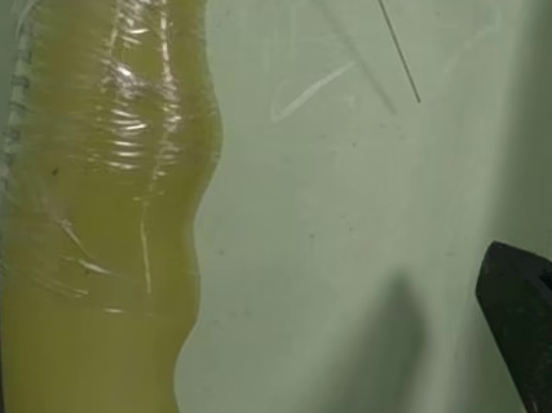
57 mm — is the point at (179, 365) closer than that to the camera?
no
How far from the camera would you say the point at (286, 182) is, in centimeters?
about 13.8 cm
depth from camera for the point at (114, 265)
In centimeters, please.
about 10.2 cm
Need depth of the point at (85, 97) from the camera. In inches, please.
about 3.9 in
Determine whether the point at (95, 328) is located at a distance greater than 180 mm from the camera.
no
